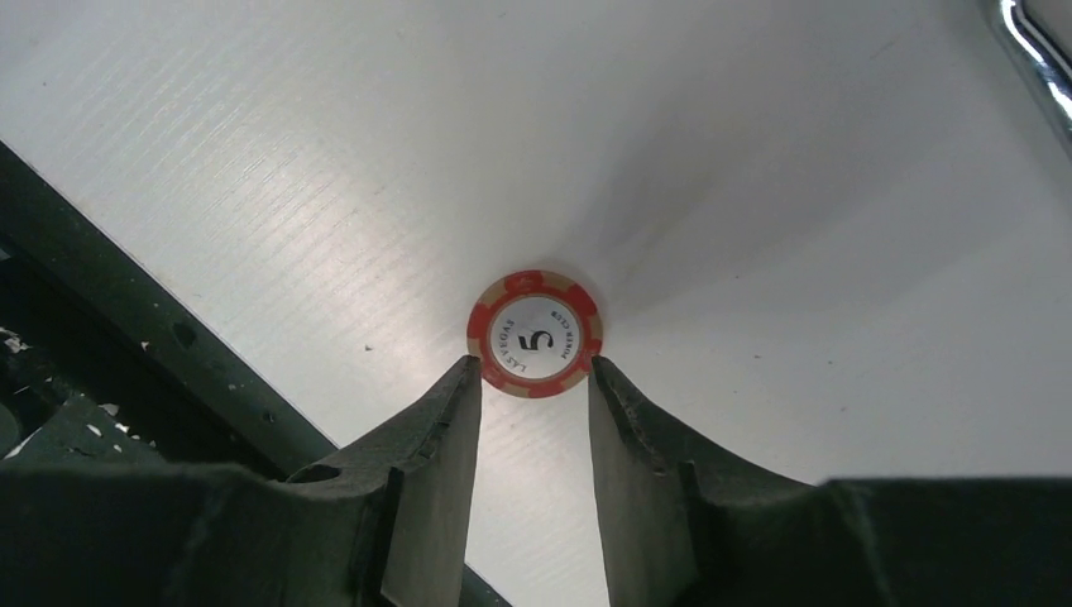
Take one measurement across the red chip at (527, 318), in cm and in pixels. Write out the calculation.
True span ≈ 3.8 cm
Opposite edges: (506, 277), (565, 390)
Apparent span = √((565 - 506)² + (390 - 277)²) = 127 px
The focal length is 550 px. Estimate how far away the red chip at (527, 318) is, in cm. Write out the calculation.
Distance from the camera = focal length · true span / apparent span = 550 · 3.8 / 127 = 16.5 cm
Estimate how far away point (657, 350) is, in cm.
16.6
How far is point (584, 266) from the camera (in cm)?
15.5
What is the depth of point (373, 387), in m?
0.165
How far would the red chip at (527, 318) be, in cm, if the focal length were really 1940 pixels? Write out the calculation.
Distance from the camera = focal length · true span / apparent span = 1940 · 3.8 / 127 = 58.0 cm
